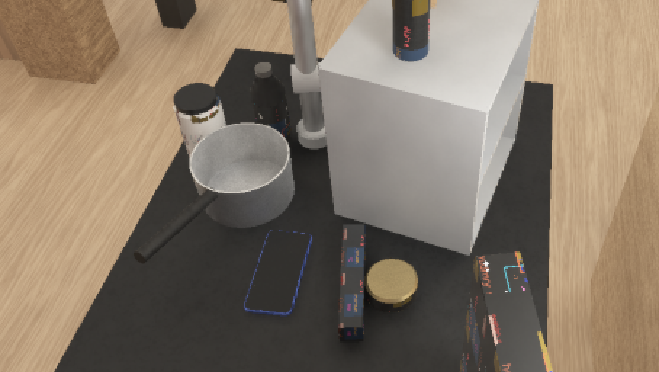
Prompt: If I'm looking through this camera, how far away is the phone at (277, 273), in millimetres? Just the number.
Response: 1152

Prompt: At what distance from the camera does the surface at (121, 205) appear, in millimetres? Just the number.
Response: 2272

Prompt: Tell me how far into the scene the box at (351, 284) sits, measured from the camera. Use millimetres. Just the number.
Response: 1082

